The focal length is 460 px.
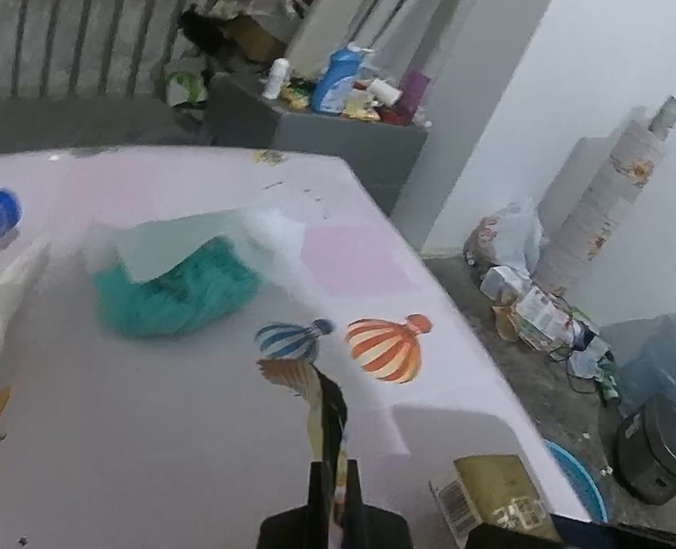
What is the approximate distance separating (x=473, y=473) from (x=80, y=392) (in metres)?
0.204

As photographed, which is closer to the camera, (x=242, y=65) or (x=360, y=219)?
(x=360, y=219)

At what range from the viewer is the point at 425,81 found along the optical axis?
1.295m

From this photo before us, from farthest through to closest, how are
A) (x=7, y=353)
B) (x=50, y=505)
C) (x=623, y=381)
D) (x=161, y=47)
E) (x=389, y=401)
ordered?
(x=161, y=47) → (x=623, y=381) → (x=389, y=401) → (x=7, y=353) → (x=50, y=505)

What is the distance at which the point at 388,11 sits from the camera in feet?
4.449

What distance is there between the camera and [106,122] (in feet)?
5.755

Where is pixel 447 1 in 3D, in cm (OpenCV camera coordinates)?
(37.7, -98.3, 138.2)

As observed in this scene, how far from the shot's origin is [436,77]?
4.817 ft

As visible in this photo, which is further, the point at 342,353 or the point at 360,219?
the point at 360,219

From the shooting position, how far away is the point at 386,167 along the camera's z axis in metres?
1.381

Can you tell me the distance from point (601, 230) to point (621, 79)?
65.7 cm

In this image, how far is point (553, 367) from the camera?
4.494 feet

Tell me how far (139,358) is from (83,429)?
0.058 m

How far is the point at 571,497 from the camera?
0.281 meters

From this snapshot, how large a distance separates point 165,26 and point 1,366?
232.5 cm

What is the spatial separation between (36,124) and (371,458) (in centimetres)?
202.0

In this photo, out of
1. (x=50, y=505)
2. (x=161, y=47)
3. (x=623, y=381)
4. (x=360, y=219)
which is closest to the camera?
(x=50, y=505)

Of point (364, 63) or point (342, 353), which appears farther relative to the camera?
point (364, 63)

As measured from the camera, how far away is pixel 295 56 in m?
1.323

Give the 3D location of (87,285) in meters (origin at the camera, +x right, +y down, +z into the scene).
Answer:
(-0.168, 0.001, 0.278)

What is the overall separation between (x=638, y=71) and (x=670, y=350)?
1091mm

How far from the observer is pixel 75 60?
182.0cm

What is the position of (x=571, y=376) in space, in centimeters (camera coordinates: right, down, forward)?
(78.7, 30.8, 137.4)
